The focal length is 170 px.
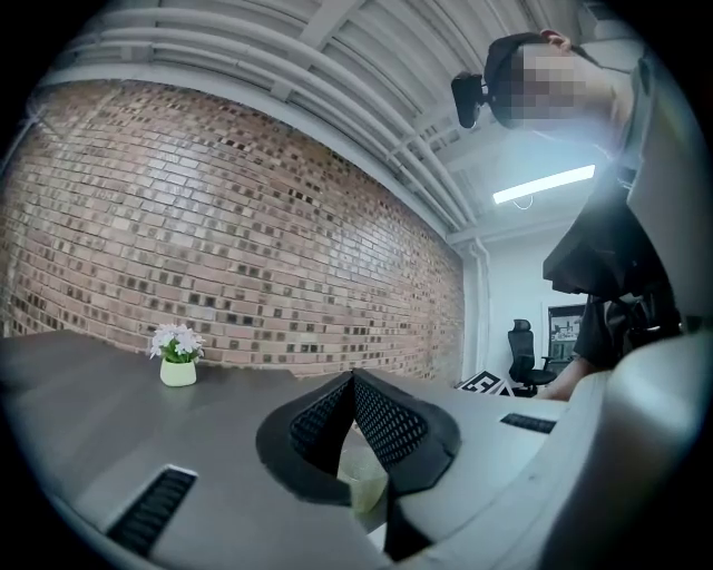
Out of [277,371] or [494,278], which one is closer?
[277,371]

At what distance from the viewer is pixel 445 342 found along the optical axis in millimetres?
2056

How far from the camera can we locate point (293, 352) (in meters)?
0.84

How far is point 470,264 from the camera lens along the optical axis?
9.171ft

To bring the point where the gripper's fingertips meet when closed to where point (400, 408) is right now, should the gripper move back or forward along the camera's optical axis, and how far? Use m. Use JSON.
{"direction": "back", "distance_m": 0.047}

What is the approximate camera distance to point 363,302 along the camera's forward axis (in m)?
1.21

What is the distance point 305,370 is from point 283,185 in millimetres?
1109

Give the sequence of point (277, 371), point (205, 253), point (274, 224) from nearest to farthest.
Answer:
1. point (205, 253)
2. point (277, 371)
3. point (274, 224)

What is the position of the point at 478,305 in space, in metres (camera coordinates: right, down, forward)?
(1.962, 0.378, 2.334)

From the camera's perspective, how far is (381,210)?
1.47 metres

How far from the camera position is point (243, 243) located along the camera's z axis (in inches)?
29.30

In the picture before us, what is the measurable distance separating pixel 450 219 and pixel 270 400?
2.63 meters

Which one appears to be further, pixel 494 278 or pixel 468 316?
pixel 468 316

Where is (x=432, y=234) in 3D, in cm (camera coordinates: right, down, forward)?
(105.4, -65.7, 214.3)

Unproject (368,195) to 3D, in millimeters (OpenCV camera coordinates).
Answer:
(108, -765, 1381)

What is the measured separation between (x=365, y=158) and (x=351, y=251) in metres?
1.02

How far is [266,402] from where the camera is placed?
0.44 metres

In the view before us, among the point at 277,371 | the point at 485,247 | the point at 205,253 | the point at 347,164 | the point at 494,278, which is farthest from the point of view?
the point at 485,247

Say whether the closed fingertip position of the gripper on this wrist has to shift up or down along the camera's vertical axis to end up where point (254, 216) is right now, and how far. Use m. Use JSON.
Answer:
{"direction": "up", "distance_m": 0.405}

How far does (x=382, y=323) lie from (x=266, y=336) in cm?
85.3

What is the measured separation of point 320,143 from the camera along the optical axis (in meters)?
1.11

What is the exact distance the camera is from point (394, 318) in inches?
55.49

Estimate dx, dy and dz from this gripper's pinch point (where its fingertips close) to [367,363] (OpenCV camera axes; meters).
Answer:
(0.074, 0.544, 1.046)

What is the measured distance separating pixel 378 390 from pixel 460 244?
301.1cm

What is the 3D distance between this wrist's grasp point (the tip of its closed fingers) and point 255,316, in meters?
0.82

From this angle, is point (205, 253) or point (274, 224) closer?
point (205, 253)

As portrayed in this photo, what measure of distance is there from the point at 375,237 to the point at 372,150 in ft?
3.52
